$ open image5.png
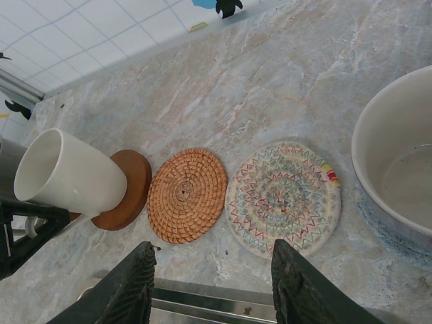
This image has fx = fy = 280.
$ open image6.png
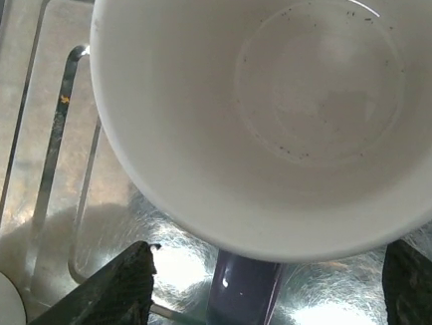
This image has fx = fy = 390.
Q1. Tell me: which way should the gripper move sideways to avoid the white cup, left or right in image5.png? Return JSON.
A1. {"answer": "right"}

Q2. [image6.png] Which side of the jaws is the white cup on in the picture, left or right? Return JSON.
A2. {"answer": "right"}

